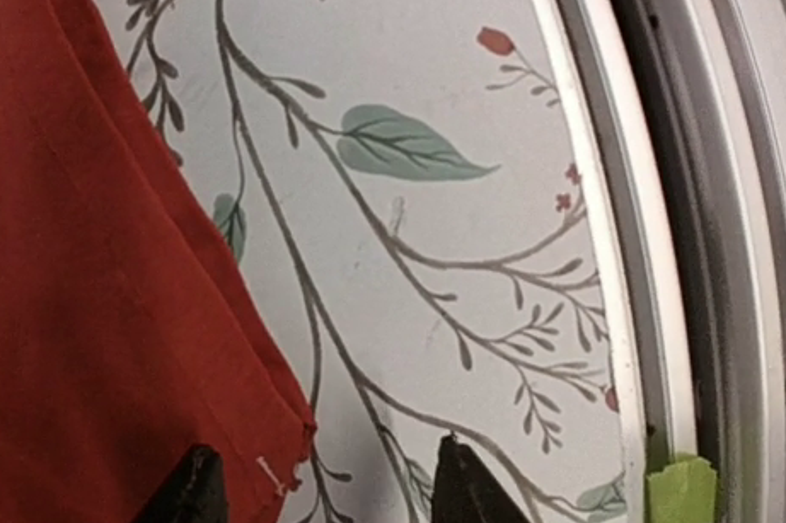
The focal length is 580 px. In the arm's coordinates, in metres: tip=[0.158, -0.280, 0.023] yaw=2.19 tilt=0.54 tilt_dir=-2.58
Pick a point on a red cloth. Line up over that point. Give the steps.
Red cloth: pixel (23, 321)
Going straight down, the gripper lands at: (326, 431)
Offset right in the picture ≈ -0.060 m
Offset up in the picture ≈ 0.024 m
Picture right, in the arm's axes = (cos(yaw), sin(yaw)) = (cos(2.19), sin(2.19)) = (-0.580, 0.814)
Picture up, in the arm's axes = (-sin(yaw), cos(yaw)) = (-0.814, -0.580)
Move = offset right × picture right + offset up × picture up = -0.060 × (-0.580, 0.814) + 0.024 × (-0.814, -0.580) = (0.015, -0.063) m
Goal = tip + move = (0.158, -0.280) + (0.015, -0.063) = (0.173, -0.343) m
Distance to move = √(0.015² + (-0.063)²) = 0.065 m
Lined up to begin with (within 0.02 m)? 0.065 ≥ 0.02, so no
